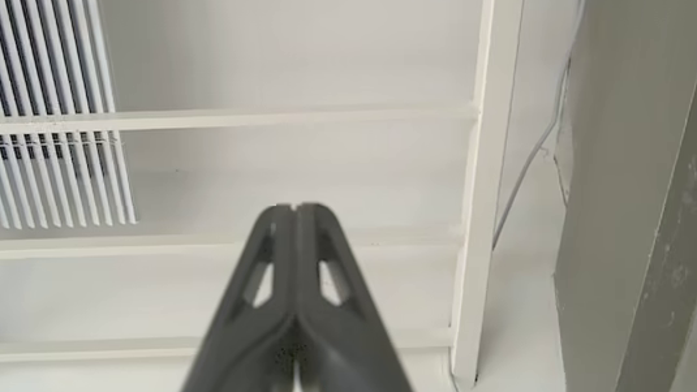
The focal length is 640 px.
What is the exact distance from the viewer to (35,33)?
0.738 m

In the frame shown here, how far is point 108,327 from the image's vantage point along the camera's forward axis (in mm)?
980

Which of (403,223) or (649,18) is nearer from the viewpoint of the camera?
(649,18)

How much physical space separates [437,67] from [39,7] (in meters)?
0.513

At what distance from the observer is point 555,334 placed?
108.5cm

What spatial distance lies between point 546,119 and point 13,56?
721 millimetres

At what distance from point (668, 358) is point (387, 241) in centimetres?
39.4

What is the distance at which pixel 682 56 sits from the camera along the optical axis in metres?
0.702

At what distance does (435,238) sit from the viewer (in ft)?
3.289

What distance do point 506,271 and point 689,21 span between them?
1.762 ft

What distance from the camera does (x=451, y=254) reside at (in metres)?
1.035

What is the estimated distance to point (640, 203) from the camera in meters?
0.792

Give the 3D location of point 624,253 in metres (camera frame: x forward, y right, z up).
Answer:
(0.828, 0.337, -0.070)

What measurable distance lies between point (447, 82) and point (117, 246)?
0.505 m

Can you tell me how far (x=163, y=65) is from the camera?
2.749 feet

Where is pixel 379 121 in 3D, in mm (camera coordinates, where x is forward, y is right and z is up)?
(906, 44, 104)

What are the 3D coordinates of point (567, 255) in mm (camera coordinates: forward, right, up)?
(915, 298, -81)

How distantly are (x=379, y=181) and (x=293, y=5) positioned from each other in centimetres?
29.8

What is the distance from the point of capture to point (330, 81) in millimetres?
881
